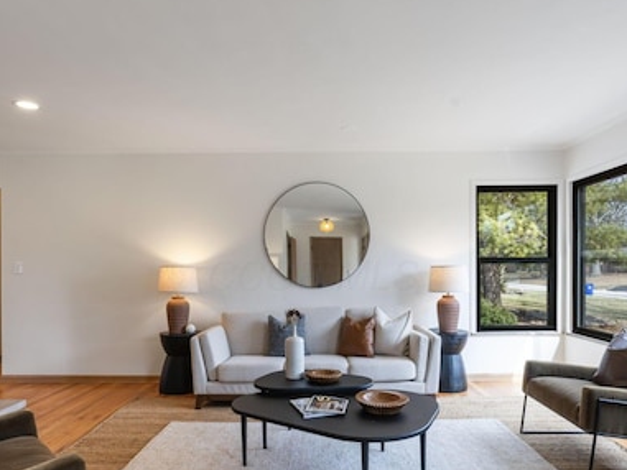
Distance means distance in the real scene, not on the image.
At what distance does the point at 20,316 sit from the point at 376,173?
3954mm

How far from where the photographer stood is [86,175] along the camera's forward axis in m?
4.93

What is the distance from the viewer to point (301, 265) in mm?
4841

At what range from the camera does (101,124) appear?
406 centimetres

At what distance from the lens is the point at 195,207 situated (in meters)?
4.92

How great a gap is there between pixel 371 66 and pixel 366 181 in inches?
80.8

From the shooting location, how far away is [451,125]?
4.20 m

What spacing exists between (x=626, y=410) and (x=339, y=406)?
1.53 metres

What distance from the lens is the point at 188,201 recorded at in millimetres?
4923

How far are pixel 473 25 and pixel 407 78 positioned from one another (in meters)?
0.68

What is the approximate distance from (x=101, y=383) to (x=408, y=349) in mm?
3105

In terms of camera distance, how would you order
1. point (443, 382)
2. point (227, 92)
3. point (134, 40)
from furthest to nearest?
point (443, 382)
point (227, 92)
point (134, 40)

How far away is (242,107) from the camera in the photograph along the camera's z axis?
3689 millimetres

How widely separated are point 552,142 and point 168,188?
389 cm

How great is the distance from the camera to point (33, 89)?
3.30 meters

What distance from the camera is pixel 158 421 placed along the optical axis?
3536 mm

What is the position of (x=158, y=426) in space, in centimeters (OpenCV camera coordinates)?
(-116, 144, 342)

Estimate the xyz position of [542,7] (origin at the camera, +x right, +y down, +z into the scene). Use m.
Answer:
(1.09, -1.08, 2.36)

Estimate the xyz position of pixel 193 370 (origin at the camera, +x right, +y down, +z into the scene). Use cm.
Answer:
(-100, 114, 386)

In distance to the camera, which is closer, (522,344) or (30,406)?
(30,406)

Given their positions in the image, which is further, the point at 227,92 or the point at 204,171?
the point at 204,171

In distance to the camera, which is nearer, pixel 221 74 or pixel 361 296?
pixel 221 74

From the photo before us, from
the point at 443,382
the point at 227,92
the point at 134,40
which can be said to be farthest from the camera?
the point at 443,382
